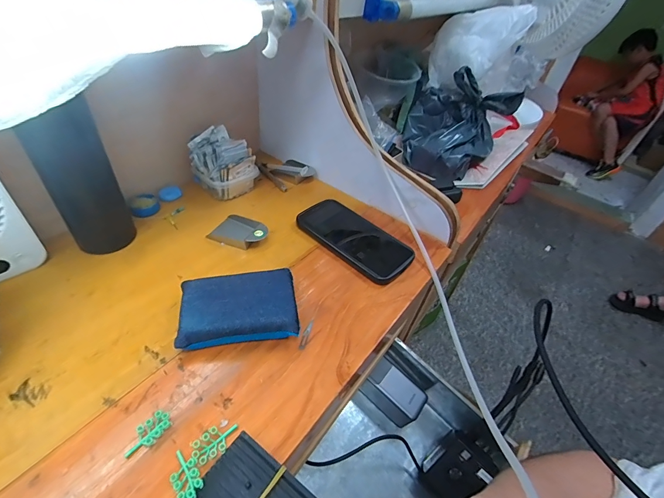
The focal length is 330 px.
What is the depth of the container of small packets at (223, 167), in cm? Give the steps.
Opposite edges: (203, 131), (242, 195)
Physical size across the view ≈ 11.0 cm
Size in pixels = sqrt((242 - 203)^2 + (195 - 131)^2) = 75 px
Distance from the camera = focal length * physical size / size in pixels = 330 * 11.0 / 75 = 48.4 cm
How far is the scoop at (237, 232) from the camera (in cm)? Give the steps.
Opposite edges: (206, 236), (268, 229)
Physical size across the view ≈ 8.2 cm
Size in pixels = sqrt((268 - 206)^2 + (236 - 229)^2) = 62 px
Distance from the camera = focal length * physical size / size in pixels = 330 * 8.2 / 62 = 43.6 cm
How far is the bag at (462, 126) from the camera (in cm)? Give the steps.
Opposite edges: (470, 68), (408, 166)
Physical size across the view ≈ 21.8 cm
Size in pixels = sqrt((470 - 408)^2 + (166 - 68)^2) = 116 px
Distance from the camera = focal length * physical size / size in pixels = 330 * 21.8 / 116 = 62.0 cm
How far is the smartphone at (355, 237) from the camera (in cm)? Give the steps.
Opposite edges: (306, 209), (401, 272)
Physical size across the view ≈ 15.6 cm
Size in pixels = sqrt((401 - 306)^2 + (272 - 209)^2) = 114 px
Distance from the camera = focal length * physical size / size in pixels = 330 * 15.6 / 114 = 45.2 cm
